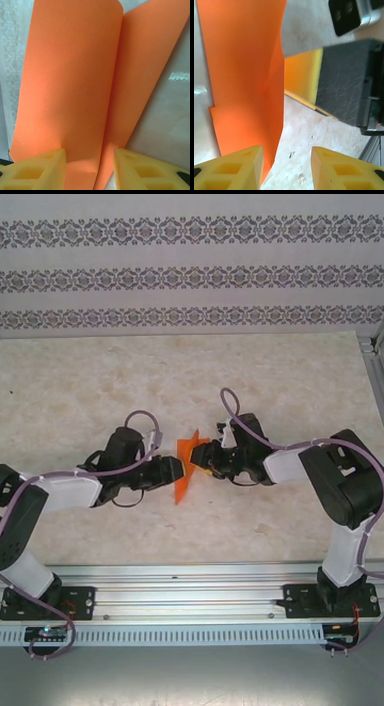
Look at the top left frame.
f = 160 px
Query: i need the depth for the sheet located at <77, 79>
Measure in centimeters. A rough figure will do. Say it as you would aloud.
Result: Eight centimetres
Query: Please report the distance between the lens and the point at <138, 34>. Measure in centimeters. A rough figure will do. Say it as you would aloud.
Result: Eight centimetres
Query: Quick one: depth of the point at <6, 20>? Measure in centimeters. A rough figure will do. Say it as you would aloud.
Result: Thirty-two centimetres
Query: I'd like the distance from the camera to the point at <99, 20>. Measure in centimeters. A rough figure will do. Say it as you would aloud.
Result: Eight centimetres
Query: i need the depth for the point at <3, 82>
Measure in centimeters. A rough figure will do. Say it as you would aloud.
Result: Forty-seven centimetres
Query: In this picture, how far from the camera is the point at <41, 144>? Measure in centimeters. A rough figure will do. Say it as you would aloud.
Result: Nine centimetres
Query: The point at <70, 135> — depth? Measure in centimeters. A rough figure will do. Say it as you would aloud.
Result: Nine centimetres
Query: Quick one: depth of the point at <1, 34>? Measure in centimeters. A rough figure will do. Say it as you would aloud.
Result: Forty centimetres
